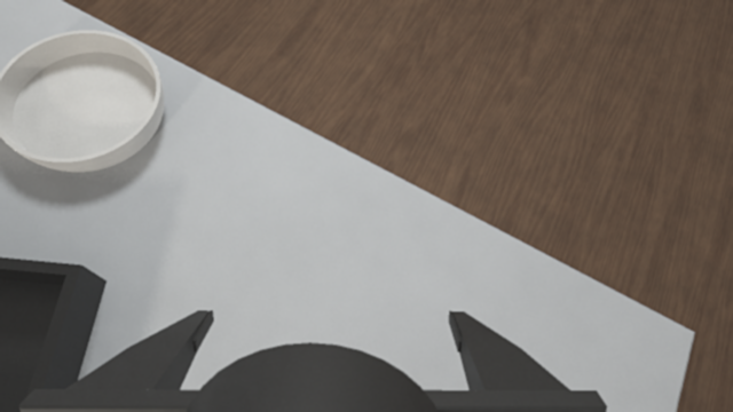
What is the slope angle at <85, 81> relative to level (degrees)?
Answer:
Around 0°
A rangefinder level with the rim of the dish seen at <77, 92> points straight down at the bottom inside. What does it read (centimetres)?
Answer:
Around 1.3 centimetres
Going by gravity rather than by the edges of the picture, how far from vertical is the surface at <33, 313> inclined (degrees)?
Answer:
Around 90°
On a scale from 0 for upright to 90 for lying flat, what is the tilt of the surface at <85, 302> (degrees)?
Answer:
Around 0°
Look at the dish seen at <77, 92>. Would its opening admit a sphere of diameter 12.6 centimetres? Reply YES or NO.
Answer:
NO
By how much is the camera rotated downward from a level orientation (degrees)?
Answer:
Around 66°
